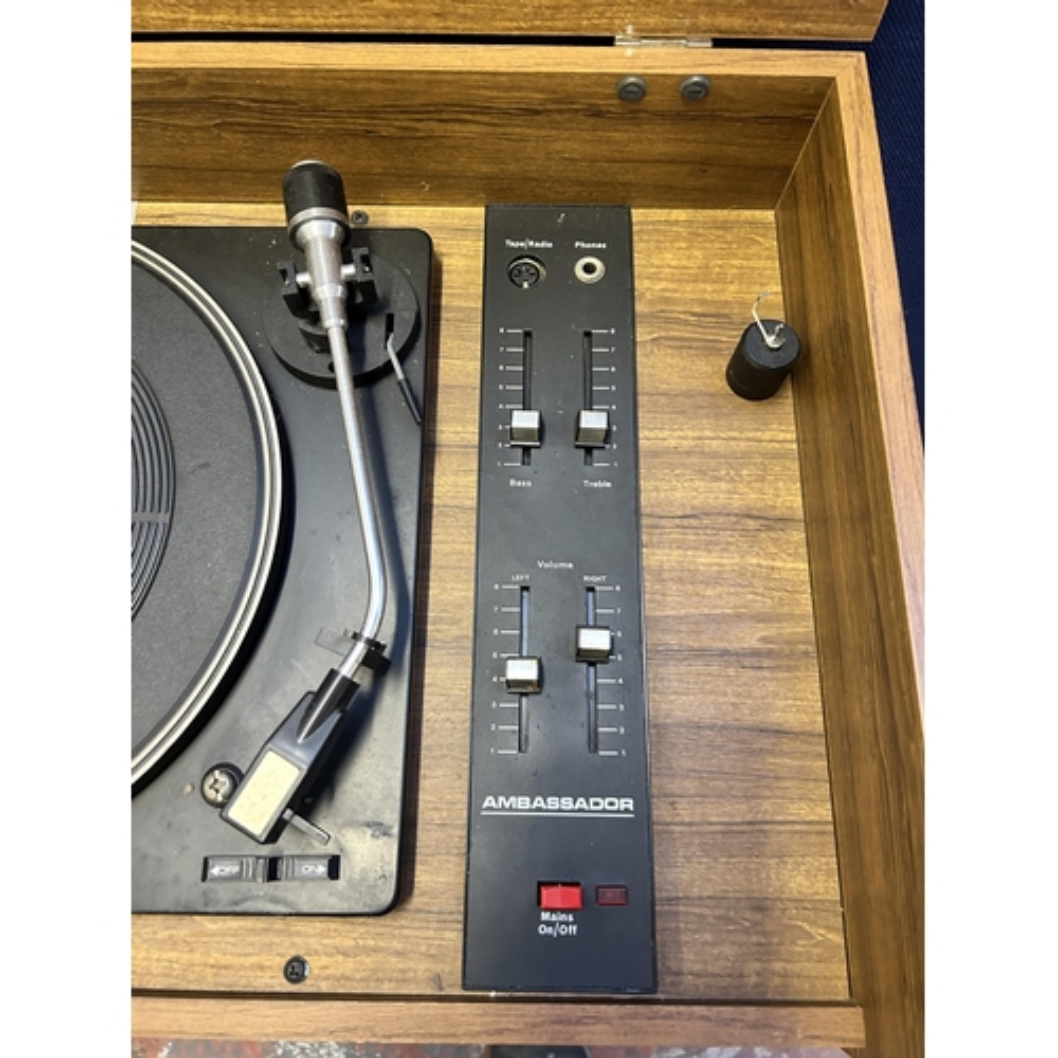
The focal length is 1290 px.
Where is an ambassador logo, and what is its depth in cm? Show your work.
Position in the image: (557, 807)
Opposite edges: (481, 805), (633, 809)
Apparent size = √((633 - 481)² + (809 - 805)²) = 152 px
Actual size ≈ 5.9 cm
Distance = focal length × actual size / apparent size = 1290 × 5.9 / 152 = 50.1 cm
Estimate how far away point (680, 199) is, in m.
0.603
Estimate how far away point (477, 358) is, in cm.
58.2
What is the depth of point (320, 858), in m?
0.493
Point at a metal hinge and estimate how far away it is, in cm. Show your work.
Position in the image: (661, 41)
Opposite edges: (614, 41), (712, 43)
Apparent size = √((712 - 614)² + (43 - 41)²) = 98 px
Actual size ≈ 4.1 cm
Distance = focal length × actual size / apparent size = 1290 × 4.1 / 98 = 54.0 cm
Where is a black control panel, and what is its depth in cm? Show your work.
Position in the image: (559, 618)
Opposite edges: (559, 206), (559, 987)
Apparent size = 987 - 206 = 781 px
Actual size ≈ 31.7 cm
Distance = focal length × actual size / apparent size = 1290 × 31.7 / 781 = 52.4 cm
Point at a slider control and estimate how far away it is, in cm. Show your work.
Position in the image: (525, 413)
Opposite edges: (525, 462), (527, 331)
Apparent size = √((527 - 525)² + (462 - 331)²) = 131 px
Actual size ≈ 5.5 cm
Distance = focal length × actual size / apparent size = 1290 × 5.5 / 131 = 54.2 cm
